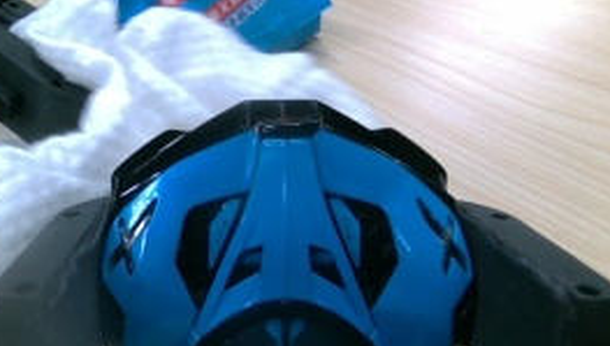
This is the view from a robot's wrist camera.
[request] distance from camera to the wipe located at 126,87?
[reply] 124 mm
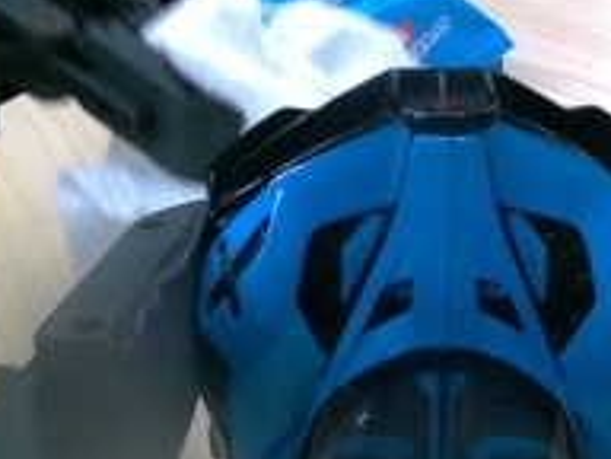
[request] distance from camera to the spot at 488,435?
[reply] 71 mm
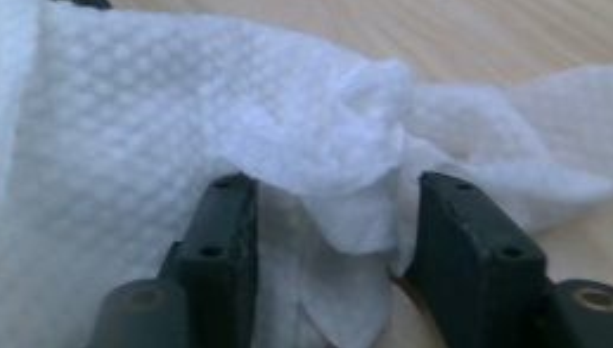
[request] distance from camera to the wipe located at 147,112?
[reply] 82 mm
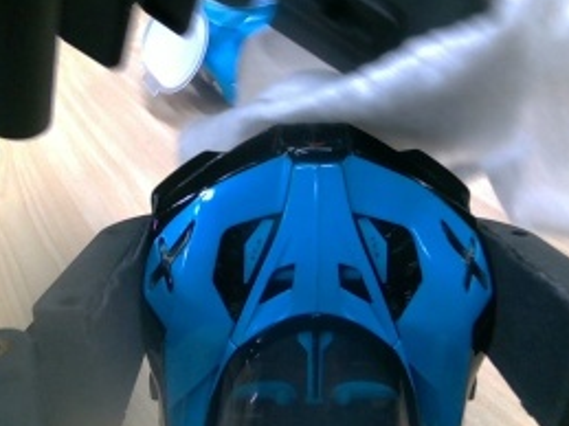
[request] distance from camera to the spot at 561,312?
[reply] 69 mm
